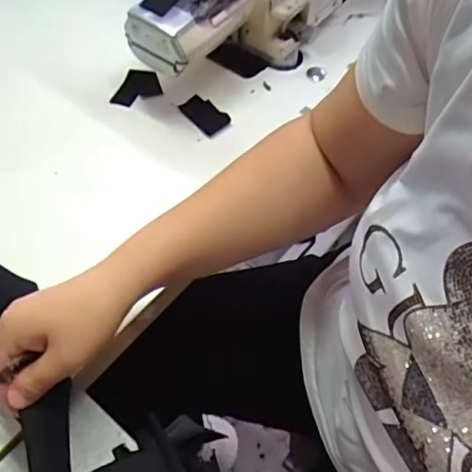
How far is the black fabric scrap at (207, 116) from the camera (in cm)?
59.1
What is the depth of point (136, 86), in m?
0.612
